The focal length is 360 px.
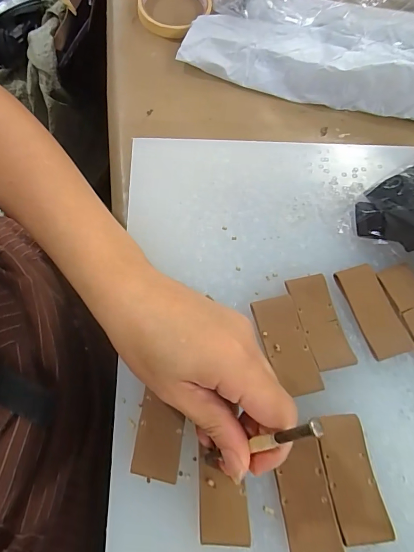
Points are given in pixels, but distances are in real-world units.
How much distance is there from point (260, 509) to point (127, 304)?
145 mm

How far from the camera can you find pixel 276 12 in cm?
34.6

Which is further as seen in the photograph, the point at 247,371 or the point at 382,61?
the point at 382,61

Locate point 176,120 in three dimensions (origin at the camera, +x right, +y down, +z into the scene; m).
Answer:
(-0.032, -0.161, 0.348)

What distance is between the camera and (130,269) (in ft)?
0.73

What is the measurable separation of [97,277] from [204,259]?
9.7 cm

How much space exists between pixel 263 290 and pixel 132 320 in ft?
0.38

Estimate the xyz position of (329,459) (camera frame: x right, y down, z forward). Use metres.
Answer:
(0.068, 0.103, 0.267)

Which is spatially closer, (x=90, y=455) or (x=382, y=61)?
(x=382, y=61)

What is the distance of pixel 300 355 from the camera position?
276mm

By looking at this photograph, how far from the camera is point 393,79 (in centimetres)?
33.3

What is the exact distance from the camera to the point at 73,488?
367 mm

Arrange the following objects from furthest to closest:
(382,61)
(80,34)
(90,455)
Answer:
1. (80,34)
2. (90,455)
3. (382,61)

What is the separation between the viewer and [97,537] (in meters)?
0.38

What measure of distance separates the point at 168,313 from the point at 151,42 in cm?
32.4

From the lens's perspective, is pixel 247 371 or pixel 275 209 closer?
pixel 247 371

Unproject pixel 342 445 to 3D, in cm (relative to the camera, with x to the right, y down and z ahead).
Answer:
(7.7, 9.5, 26.9)

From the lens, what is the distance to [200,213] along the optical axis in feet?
0.96

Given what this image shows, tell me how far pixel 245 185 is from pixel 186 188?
1.95 inches

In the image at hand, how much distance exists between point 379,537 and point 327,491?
0.104ft

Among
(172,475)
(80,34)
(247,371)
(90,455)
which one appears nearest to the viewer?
(247,371)

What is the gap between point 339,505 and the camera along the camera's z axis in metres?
0.26

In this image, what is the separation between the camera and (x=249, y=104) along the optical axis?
1.184 ft
